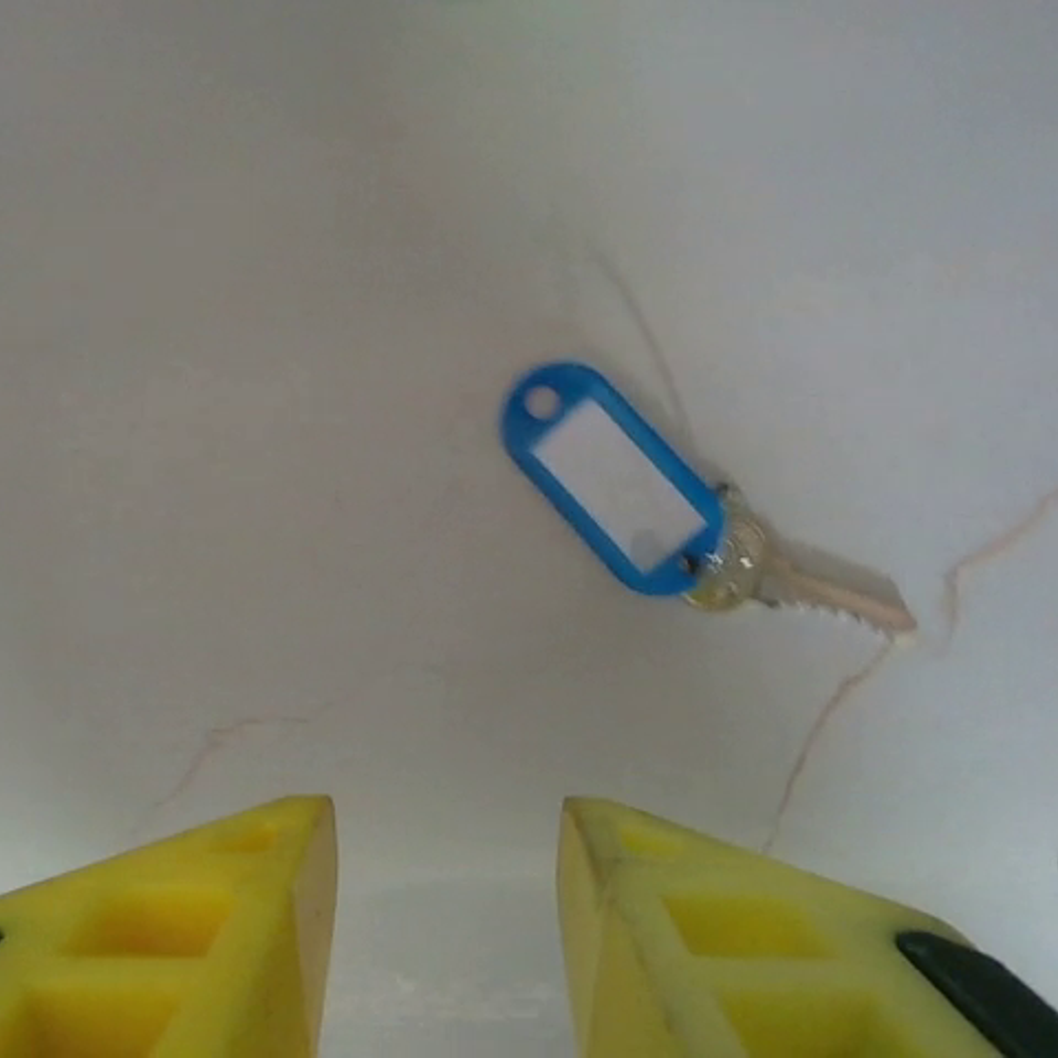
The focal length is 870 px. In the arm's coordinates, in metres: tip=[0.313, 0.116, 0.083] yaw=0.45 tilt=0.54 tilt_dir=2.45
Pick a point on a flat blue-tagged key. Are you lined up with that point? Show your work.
Flat blue-tagged key: at (622, 492)
Spot straight below the gripper: (535, 717)
Gap right in the picture ≈ 0.016 m
Gap up in the picture ≈ 0.041 m
Picture right, in the arm's axes = (cos(yaw), sin(yaw)) = (cos(0.45), sin(0.45)) = (0.900, 0.435)
Picture up, in the arm's axes = (-sin(yaw), cos(yaw)) = (-0.435, 0.900)
Move = gap right × picture right + gap up × picture up = 0.016 × (0.900, 0.435) + 0.041 × (-0.435, 0.900) = (-0.003, 0.044) m
New position = tip + move = (0.313, 0.116) + (-0.003, 0.044) = (0.310, 0.160) m
Length of the move = √((-0.003)² + 0.044²) = 0.044 m
Lined up (within 0.02 m)? 0.044 ≥ 0.02, so no
